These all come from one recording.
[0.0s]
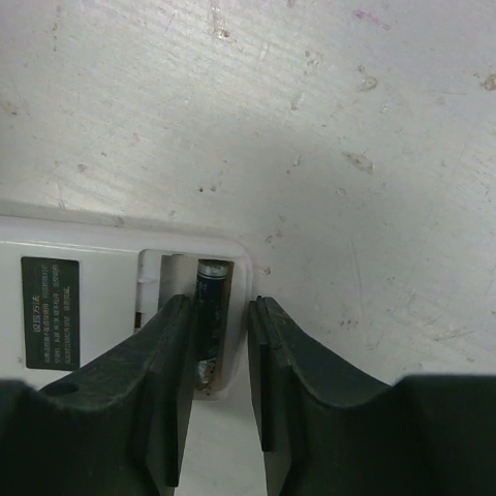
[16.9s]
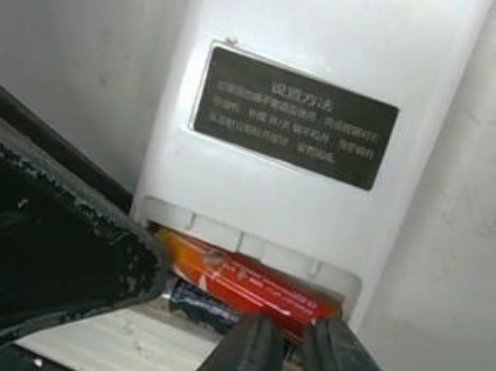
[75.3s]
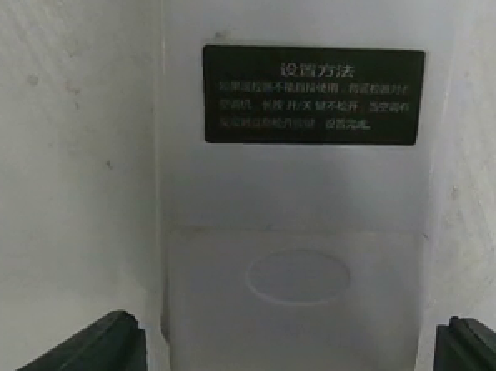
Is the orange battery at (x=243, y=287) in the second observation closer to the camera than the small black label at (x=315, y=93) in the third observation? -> no
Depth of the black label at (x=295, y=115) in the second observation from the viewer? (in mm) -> about 138 mm
